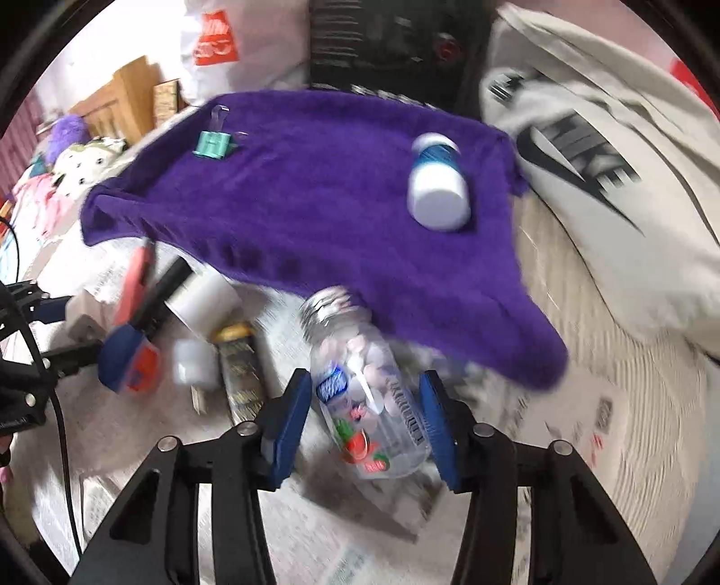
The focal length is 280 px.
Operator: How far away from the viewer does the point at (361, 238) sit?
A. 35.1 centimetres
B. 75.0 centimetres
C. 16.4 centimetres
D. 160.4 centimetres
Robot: C. 16.4 centimetres
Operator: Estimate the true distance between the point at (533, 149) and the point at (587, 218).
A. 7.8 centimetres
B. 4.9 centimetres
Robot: A. 7.8 centimetres
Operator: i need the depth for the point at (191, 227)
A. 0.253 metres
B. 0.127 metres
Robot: B. 0.127 metres
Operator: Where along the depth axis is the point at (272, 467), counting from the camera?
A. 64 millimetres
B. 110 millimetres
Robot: A. 64 millimetres
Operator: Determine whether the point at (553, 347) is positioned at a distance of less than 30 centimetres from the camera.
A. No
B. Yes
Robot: B. Yes
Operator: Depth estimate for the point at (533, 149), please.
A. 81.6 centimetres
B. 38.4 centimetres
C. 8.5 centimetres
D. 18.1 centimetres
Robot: D. 18.1 centimetres
